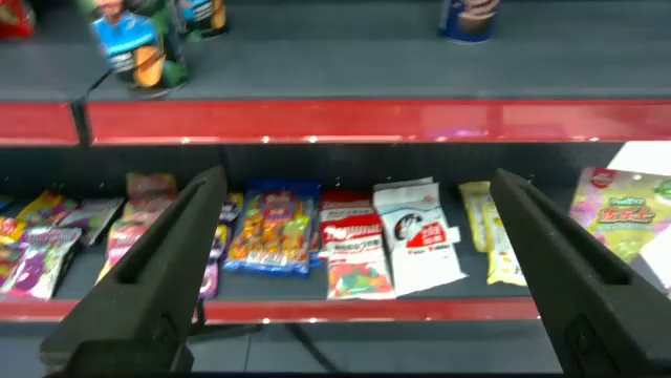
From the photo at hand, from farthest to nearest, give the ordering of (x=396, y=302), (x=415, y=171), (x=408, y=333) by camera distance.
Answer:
(x=408, y=333)
(x=415, y=171)
(x=396, y=302)

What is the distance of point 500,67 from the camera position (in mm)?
372

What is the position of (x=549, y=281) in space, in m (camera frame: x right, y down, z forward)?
(0.058, 0.023, 0.094)

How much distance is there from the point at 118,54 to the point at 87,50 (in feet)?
0.57

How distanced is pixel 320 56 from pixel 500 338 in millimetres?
932

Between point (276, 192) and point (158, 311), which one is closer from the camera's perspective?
point (158, 311)

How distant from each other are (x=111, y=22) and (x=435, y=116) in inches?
11.72

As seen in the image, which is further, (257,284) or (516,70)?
(257,284)

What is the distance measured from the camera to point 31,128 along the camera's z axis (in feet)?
1.13

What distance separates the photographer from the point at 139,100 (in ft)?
1.07

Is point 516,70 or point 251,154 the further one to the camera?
point 251,154

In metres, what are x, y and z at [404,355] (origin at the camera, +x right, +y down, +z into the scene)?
(0.182, 0.431, 0.940)

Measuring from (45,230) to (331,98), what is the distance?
0.74 metres

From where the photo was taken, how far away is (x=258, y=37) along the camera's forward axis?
447mm

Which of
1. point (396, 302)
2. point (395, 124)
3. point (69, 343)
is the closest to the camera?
point (69, 343)

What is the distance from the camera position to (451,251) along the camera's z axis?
665mm

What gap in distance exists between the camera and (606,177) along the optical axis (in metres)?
0.59

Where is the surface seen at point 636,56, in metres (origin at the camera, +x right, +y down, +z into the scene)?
(0.341, -0.160, 0.393)

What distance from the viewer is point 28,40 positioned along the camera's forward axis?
452 mm

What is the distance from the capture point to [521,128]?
33.8 centimetres

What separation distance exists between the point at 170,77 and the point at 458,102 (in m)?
0.28

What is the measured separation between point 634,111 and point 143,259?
428 millimetres

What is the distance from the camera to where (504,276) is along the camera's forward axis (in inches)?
25.32
